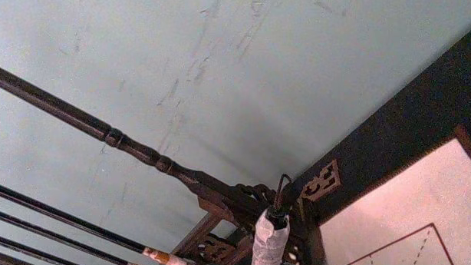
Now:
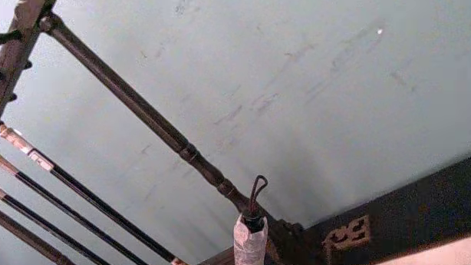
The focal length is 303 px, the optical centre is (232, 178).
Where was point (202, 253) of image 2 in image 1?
hidden
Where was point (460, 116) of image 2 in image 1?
[400, 30]
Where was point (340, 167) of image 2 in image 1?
[296, 118]
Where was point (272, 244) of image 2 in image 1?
[230, 212]
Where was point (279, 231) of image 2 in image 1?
[236, 197]
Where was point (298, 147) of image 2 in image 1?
[247, 107]
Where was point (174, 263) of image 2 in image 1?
[146, 253]
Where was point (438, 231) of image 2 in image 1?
[400, 157]
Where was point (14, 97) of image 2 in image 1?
out of view
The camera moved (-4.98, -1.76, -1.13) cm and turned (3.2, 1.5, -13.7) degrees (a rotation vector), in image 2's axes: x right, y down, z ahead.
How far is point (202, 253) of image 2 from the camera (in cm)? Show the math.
Same point in image 1: hidden, so can't triangulate
Estimated depth: about 50.6 cm
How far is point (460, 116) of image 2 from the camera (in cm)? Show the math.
Same point in image 1: (400, 30)
Lens distortion: small
With the camera's turn undone = (400, 30) rotated by (-3.2, -1.5, 13.7) degrees = (413, 93)
Disparity in x = 413 - 460 = -47 px
Pixels from centre = 413 - 232 = 181 px
Depth = (focal length * move right - pixels from centre * move ahead) / disparity = (303 * (-4.98) - 181 * (-1.13)) / (-47) = (-1508.94 - (-204.53)) / (-47) = -1304.41 / (-47) = 27.8 cm
